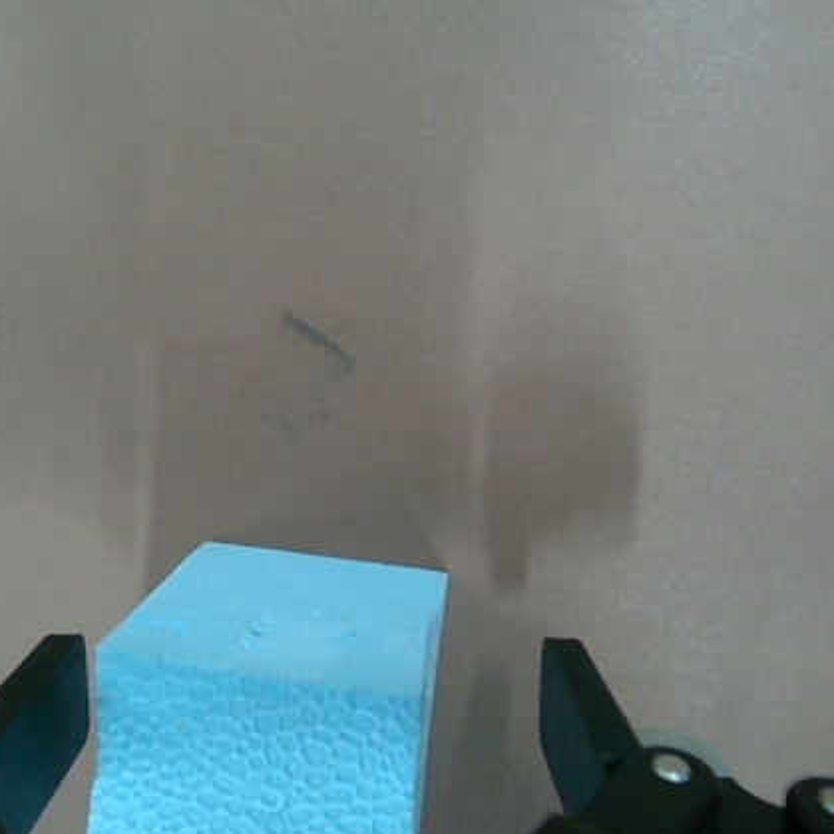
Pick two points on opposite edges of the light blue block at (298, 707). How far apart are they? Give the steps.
True size: about 5.6 cm
Edge pixels: (98, 698), (428, 714)
Size in pixels = sqrt((428 - 98)^2 + (714 - 698)^2) = 330 px
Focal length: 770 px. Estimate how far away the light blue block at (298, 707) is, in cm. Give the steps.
Distance = focal length * true size / size in pixels = 770 * 5.6 / 330 = 13.1 cm
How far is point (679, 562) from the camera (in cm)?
17.4
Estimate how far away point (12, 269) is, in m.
0.189
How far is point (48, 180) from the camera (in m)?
0.186
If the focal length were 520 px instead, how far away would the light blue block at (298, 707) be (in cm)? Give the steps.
Distance = focal length * true size / size in pixels = 520 * 5.6 / 330 = 8.8 cm
